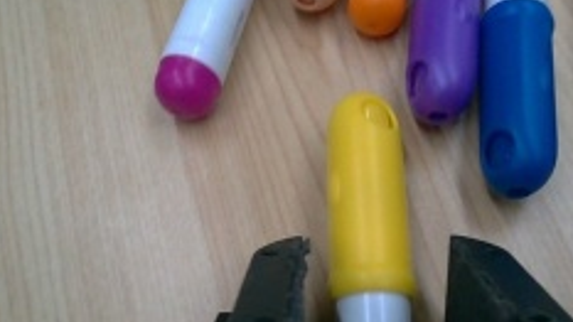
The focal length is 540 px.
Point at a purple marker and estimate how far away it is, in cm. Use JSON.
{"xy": [438, 74], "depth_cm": 11.9}
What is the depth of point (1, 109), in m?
0.133
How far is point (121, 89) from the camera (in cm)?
13.5
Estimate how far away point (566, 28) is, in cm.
14.1
